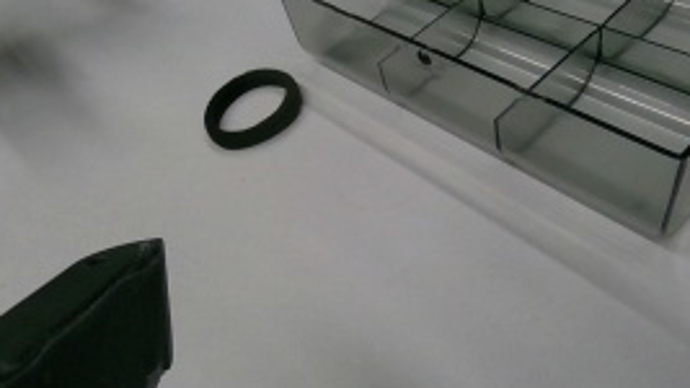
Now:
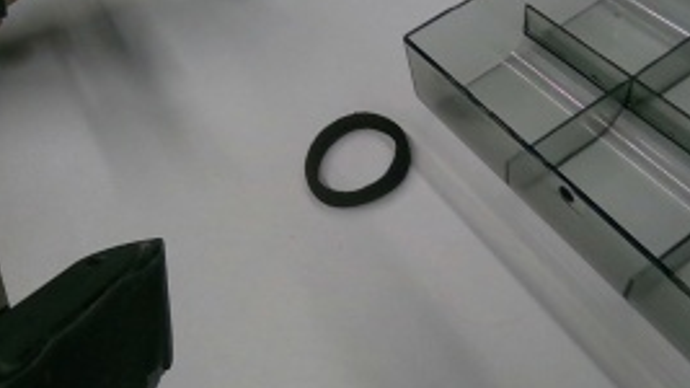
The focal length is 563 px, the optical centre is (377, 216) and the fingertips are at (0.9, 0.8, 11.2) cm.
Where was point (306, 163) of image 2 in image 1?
[205, 118]
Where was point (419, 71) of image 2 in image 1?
[294, 11]
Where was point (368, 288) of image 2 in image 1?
[271, 203]
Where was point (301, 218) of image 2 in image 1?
[207, 165]
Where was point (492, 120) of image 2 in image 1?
[363, 23]
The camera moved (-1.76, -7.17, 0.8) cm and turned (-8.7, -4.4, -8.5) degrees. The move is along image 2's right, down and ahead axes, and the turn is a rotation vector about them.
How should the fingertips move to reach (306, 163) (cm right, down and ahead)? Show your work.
Match in image 1: (205, 118)
Lens distortion: small
Without the rotation = (205, 118) rotated by (8.7, 4.4, 8.5) degrees = (268, 8)
Shift in y = 8 − 163 = -155 px
Pixels from centre = 8 − 216 = -208 px
Depth = (focal length × move down − pixels from centre × move ahead) / shift = (563 × (-7.17) − (-208) × 0.8) / (-155) = (-4036.71 − (-166.4)) / (-155) = -3870.31 / (-155) = 25.0 cm
Right of the camera = (x − centre x) × depth / focal length = (306 − 377) × 25.0 / 563 = -3.2 cm
Down from the camera = (y − centre y) × depth / focal length = (163 − 216) × 25.0 / 563 = -2.4 cm
Offset = (right, down, depth) − fingertips = (-3.2, -2.4, 25.0) − (0.9, 0.8, 11.2) = (-4.1, -3.2, 13.8) cm
If I closed now, would that point be between the fingertips? no
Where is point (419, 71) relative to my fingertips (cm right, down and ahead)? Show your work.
Match in image 1: (294, 11)
Lens distortion: small
Without the rotation = (294, 11) rotated by (8.7, 4.4, 8.5) degrees = (373, -98)
Shift in y = -98 − 71 = -169 px
Pixels from centre = -98 − 216 = -314 px
Depth = (focal length × move down − pixels from centre × move ahead) / shift = (563 × (-7.17) − (-314) × 0.8) / (-169) = (-4036.71 − (-251.2)) / (-169) = -3785.51 / (-169) = 22.4 cm
Right of the camera = (x − centre x) × depth / focal length = (419 − 377) × 22.4 / 563 = 1.7 cm
Down from the camera = (y − centre y) × depth / focal length = (71 − 216) × 22.4 / 563 = -5.8 cm
Offset = (right, down, depth) − fingertips = (1.7, -5.8, 22.4) − (0.9, 0.8, 11.2) = (0.8, -6.6, 11.2) cm
If I closed now, would that point be between the fingertips? no
